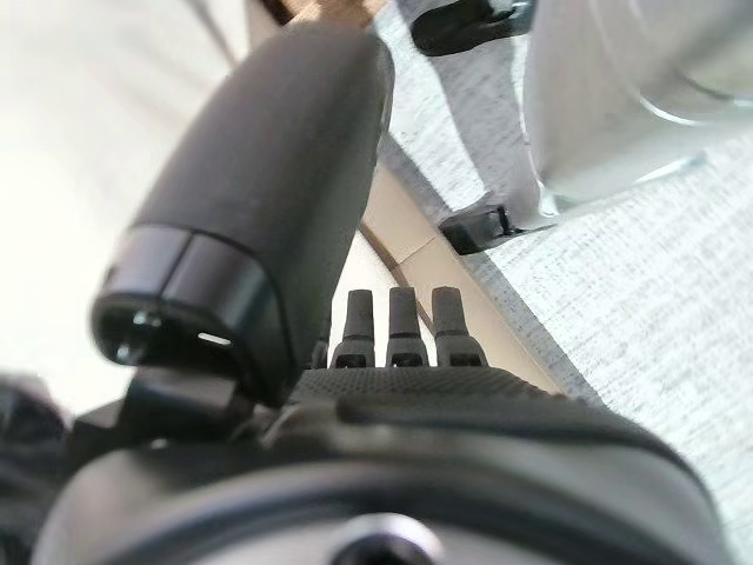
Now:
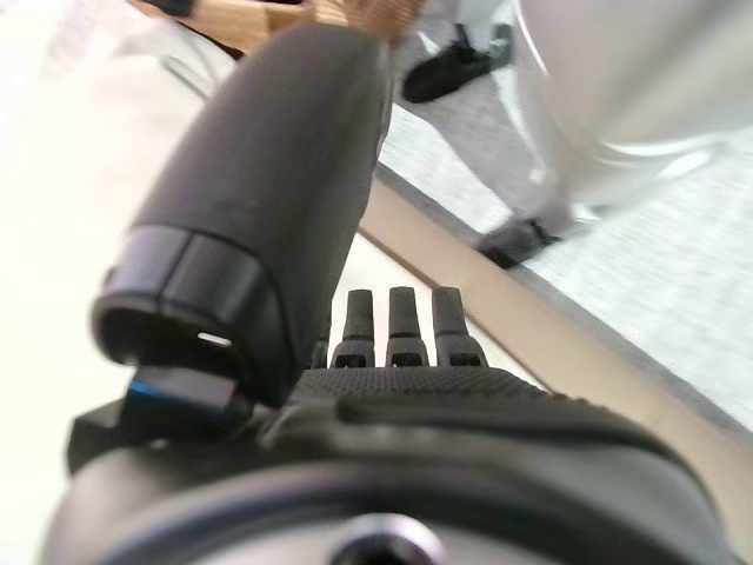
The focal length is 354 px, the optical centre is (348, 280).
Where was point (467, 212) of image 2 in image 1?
[444, 184]
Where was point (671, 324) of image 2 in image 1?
[597, 333]
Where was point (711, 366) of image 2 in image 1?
[621, 379]
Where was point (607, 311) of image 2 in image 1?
[544, 309]
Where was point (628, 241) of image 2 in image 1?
[583, 247]
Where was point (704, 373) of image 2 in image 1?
[612, 383]
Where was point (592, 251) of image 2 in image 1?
[548, 249]
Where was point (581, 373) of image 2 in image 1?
[498, 360]
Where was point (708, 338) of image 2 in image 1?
[626, 353]
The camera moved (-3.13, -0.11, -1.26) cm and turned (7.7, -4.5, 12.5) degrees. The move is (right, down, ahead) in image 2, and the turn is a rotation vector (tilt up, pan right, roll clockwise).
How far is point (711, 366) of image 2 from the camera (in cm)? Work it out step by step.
Match in image 1: (621, 379)
Lens distortion: small
Corrected for the turn = (621, 379) rotated by (-7.7, 4.5, -12.5) degrees = (703, 368)
Shift in x = 703 - 711 = -8 px, too small to triangulate
Depth ~ 51.9 cm
